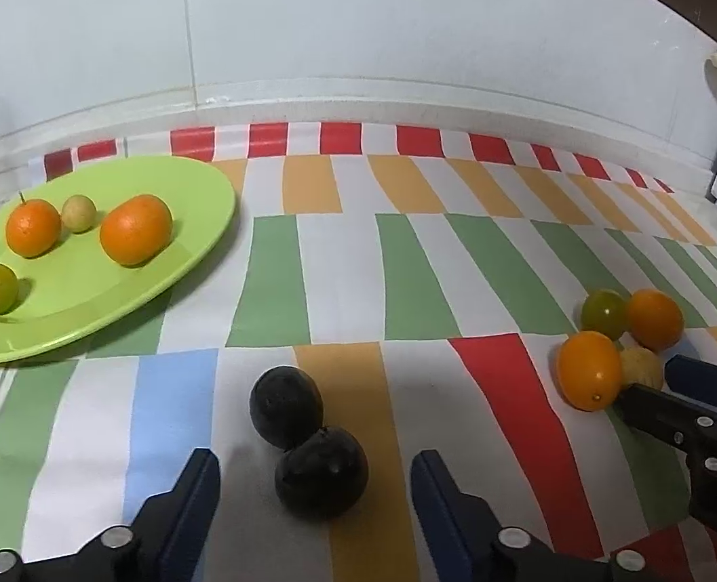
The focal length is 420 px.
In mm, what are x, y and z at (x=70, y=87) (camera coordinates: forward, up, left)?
(295, 209, 263)

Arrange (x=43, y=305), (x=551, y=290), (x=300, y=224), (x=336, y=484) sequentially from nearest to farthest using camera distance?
1. (x=336, y=484)
2. (x=43, y=305)
3. (x=551, y=290)
4. (x=300, y=224)

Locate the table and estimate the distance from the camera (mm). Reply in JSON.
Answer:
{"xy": [427, 292], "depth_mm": 212}

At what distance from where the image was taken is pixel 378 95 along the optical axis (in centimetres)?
37.1

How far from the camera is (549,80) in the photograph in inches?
14.96

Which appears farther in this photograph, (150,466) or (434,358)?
(434,358)

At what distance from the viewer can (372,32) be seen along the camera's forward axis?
332mm

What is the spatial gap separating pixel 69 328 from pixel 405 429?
5.83 inches

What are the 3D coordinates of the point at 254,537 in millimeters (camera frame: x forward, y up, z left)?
(111, -77, 32)

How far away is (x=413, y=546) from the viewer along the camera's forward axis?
11.3 centimetres

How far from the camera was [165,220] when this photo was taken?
0.668 ft

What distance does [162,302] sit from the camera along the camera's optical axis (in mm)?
193

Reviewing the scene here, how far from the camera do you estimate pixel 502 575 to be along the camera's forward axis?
0.063 m

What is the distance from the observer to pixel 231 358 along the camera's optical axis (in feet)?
0.552

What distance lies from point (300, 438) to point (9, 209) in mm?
305

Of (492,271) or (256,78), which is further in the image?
(256,78)

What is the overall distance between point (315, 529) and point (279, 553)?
1.4cm
